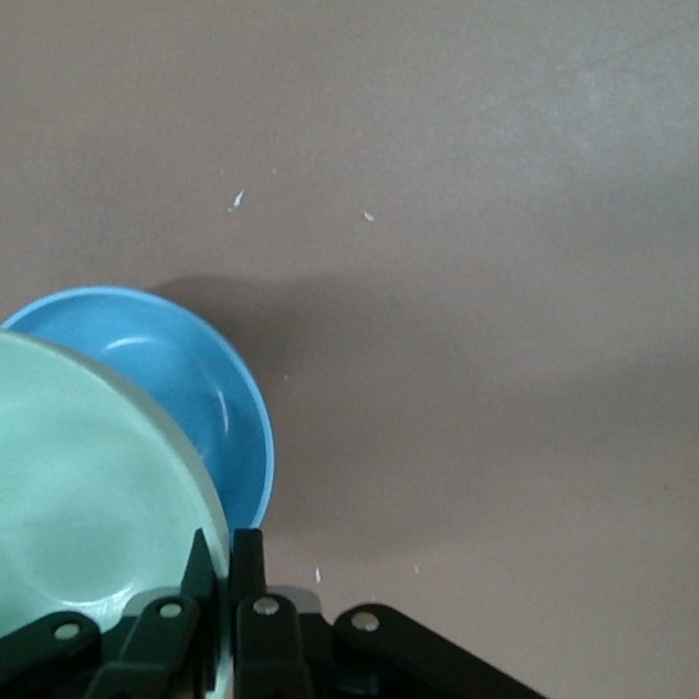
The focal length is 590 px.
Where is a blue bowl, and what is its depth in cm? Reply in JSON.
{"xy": [199, 400], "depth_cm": 26.4}
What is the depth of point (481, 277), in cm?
26.2
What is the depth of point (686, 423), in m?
0.26
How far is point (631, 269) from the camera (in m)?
0.25
